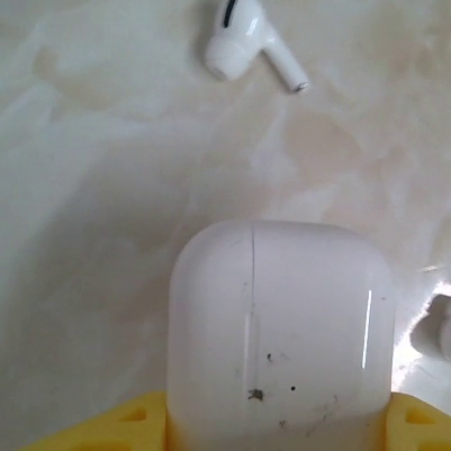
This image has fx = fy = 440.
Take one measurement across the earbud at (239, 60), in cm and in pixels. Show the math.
Real size ≈ 2.3 cm
Edges: (216, 75), (278, 35)
Size in pixels = √((278 - 216)² + (75 - 35)²) = 74 px
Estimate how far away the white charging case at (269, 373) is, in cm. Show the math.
Real size ≈ 4.1 cm
Edges: (167, 370), (389, 377)
Size in pixels = √((389 - 167)² + (377 - 370)²) = 222 px
Distance from the camera = focal length · real size / size in pixels = 440 · 4.1 / 222 = 8.1 cm
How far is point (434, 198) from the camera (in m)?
0.147
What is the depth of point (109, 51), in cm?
12.2
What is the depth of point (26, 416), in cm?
11.4
